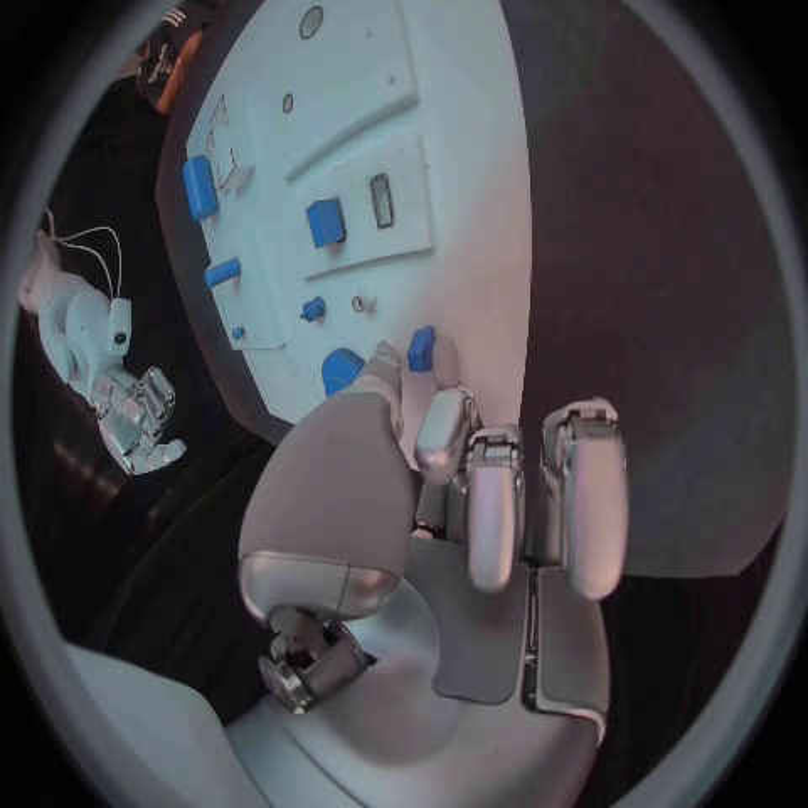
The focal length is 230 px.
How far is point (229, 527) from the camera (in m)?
0.556
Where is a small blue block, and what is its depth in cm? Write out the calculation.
Location: (327, 223)
Opposite edges: (321, 200), (332, 242)
Apparent span = √((332 - 321)² + (242 - 200)²) = 43 px
Actual span ≈ 2.4 cm
Depth = focal length · actual span / apparent span = 230 · 2.4 / 43 = 12.8 cm
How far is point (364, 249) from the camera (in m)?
0.135
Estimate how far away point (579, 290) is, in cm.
10.0
